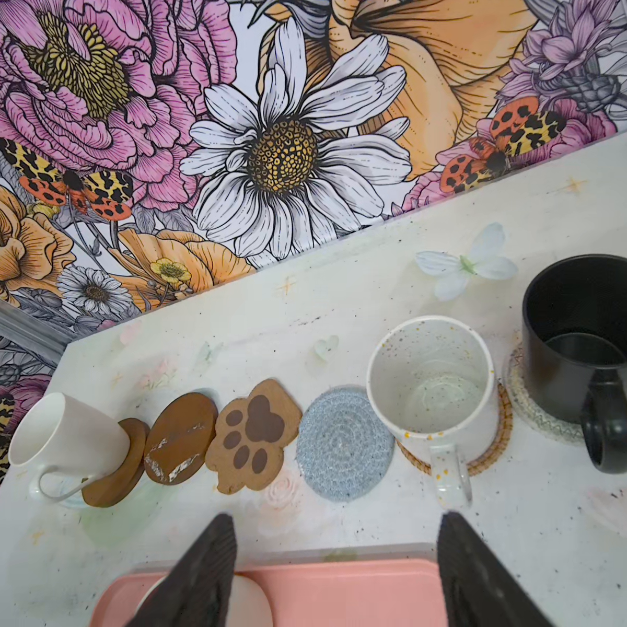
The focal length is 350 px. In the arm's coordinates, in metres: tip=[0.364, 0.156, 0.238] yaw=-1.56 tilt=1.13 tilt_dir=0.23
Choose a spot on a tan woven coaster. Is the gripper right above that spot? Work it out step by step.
Tan woven coaster: pixel (491, 460)
Where the gripper would land: (460, 573)
Offset right in the picture: about 0.041 m
Offset up in the picture: about 0.073 m
Picture right, in the arm's axes = (cos(yaw), sin(yaw)) = (cos(-1.56), sin(-1.56)) = (0.011, -1.000)
Picture up, in the arm's axes = (-sin(yaw), cos(yaw)) = (1.000, 0.011)
Move = offset right * picture right + offset up * picture up = 0.041 * (0.011, -1.000) + 0.073 * (1.000, 0.011) = (0.073, -0.040) m
New position = tip + move = (0.364, 0.156) + (0.073, -0.040) = (0.437, 0.116) m
Length of the move = sqrt(0.073^2 + (-0.040)^2) = 0.083 m
Lined up (within 0.02 m)? 0.083 >= 0.02, so no
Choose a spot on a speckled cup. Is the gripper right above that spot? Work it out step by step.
Speckled cup: pixel (433, 379)
Where the gripper would land: (460, 573)
Offset right in the picture: about 0.008 m (as if seen from straight overhead; perspective puts the point's pixel left of the landing spot)
Offset up in the picture: about 0.144 m
Picture right, in the arm's axes = (cos(yaw), sin(yaw)) = (cos(-1.56), sin(-1.56)) = (0.011, -1.000)
Picture up, in the arm's axes = (-sin(yaw), cos(yaw)) = (1.000, 0.011)
Move = offset right * picture right + offset up * picture up = 0.008 * (0.011, -1.000) + 0.144 * (1.000, 0.011) = (0.144, -0.006) m
New position = tip + move = (0.364, 0.156) + (0.144, -0.006) = (0.508, 0.150) m
Length of the move = sqrt(0.144^2 + (-0.006)^2) = 0.144 m
Lined up (within 0.02 m)? 0.144 >= 0.02, so no
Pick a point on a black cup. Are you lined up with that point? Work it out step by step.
Black cup: pixel (599, 337)
Where the gripper would land: (460, 573)
Offset right in the picture: about 0.145 m
Offset up in the picture: about 0.149 m
Picture right, in the arm's axes = (cos(yaw), sin(yaw)) = (cos(-1.56), sin(-1.56)) = (0.011, -1.000)
Picture up, in the arm's axes = (-sin(yaw), cos(yaw)) = (1.000, 0.011)
Move = offset right * picture right + offset up * picture up = 0.145 * (0.011, -1.000) + 0.149 * (1.000, 0.011) = (0.151, -0.143) m
New position = tip + move = (0.364, 0.156) + (0.151, -0.143) = (0.515, 0.013) m
Length of the move = sqrt(0.151^2 + (-0.143)^2) = 0.208 m
Lined up (within 0.02 m)? 0.208 >= 0.02, so no
